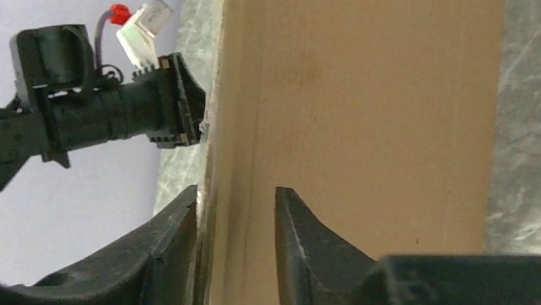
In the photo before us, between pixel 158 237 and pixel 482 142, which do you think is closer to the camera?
pixel 158 237

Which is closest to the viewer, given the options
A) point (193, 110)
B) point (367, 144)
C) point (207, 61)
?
point (367, 144)

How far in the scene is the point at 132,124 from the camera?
18.18 inches

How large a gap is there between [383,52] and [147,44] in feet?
1.044

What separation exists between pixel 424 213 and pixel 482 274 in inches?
9.36

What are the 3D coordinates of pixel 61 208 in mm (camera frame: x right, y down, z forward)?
(-326, 87, 699)

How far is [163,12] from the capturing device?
0.472m

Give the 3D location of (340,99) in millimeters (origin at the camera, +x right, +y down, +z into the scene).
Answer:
(30, -23, 194)

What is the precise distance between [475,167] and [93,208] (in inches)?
23.69

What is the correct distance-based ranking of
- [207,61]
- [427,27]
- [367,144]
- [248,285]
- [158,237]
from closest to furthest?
1. [158,237]
2. [248,285]
3. [367,144]
4. [427,27]
5. [207,61]

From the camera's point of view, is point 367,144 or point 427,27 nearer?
point 367,144

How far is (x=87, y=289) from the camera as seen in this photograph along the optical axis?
6.1 cm

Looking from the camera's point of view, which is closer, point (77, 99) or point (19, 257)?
point (77, 99)

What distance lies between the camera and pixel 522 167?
0.319 metres

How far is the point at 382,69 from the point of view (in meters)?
0.217

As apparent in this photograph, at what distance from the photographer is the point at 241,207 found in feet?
0.481

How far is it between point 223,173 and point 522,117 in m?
0.264

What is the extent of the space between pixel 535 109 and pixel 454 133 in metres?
0.076

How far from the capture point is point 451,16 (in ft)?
0.883

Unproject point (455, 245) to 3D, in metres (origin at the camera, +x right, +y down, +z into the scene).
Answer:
(0.119, 0.060, 0.298)

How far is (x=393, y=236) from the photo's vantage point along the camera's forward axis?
0.235m

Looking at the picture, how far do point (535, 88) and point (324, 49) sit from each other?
0.206 meters

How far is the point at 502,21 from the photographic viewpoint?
0.330 m
